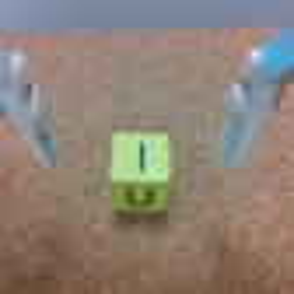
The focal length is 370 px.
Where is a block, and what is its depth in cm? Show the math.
Pixel: (141, 176)
Opposite edges: (140, 134), (140, 211)
Size in the image = 211 − 134 = 77 px
Real size ≈ 4.7 cm
Distance = focal length × real size / size in the image = 370 × 4.7 / 77 = 22.6 cm
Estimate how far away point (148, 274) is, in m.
0.208
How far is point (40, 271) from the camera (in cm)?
20.7
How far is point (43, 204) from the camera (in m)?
0.232
